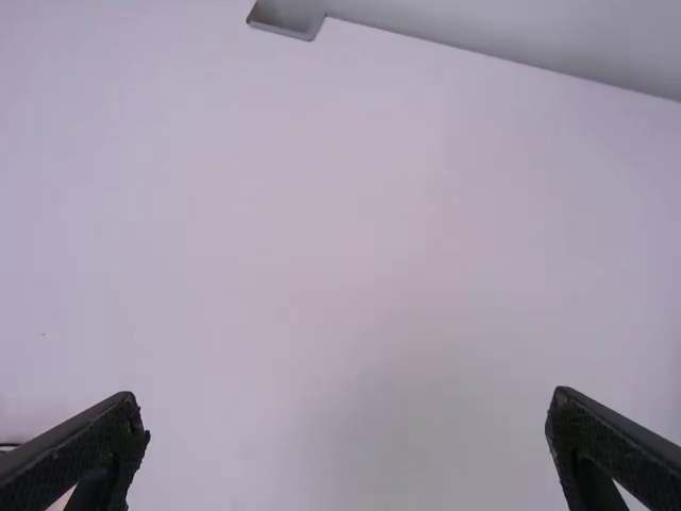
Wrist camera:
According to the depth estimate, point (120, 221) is 0.30m from the camera.
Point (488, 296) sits 0.28m from the camera.
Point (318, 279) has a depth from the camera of 0.29m.
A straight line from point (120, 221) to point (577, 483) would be 0.31m long.
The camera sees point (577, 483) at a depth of 0.08m.
